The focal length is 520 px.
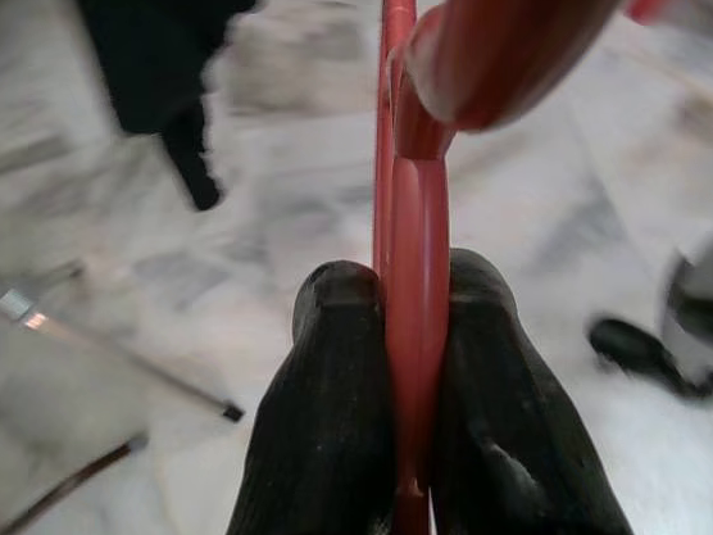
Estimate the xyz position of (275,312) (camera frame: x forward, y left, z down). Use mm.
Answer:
(931, 144, 79)

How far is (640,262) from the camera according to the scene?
0.845 metres

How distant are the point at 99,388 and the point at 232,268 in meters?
0.320

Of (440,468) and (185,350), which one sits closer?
(440,468)

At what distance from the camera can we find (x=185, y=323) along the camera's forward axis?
96.0 centimetres

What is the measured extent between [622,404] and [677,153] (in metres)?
0.448

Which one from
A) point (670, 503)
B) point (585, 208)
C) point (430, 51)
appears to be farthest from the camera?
point (585, 208)

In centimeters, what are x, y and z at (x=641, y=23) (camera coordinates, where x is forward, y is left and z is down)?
(97.3, -54.0, -46.2)

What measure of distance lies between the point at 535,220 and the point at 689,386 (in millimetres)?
337

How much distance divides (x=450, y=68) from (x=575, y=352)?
83.4cm

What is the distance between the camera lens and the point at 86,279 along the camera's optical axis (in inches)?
40.76

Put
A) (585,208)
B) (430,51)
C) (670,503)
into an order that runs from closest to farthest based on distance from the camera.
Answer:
1. (430,51)
2. (670,503)
3. (585,208)

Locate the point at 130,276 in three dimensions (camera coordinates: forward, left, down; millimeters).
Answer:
(1016, 437, 17)

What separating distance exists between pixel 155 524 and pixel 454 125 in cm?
97.6

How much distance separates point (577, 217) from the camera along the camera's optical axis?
2.904 feet

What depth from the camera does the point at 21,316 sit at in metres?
0.677

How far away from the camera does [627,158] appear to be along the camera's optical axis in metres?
0.903

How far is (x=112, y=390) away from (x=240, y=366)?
245 millimetres

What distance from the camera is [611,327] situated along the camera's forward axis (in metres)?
0.798

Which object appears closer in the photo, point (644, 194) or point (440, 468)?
point (440, 468)

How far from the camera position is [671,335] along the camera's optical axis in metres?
0.572

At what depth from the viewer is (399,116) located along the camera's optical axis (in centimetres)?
7.0

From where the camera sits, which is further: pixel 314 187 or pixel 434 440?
pixel 314 187
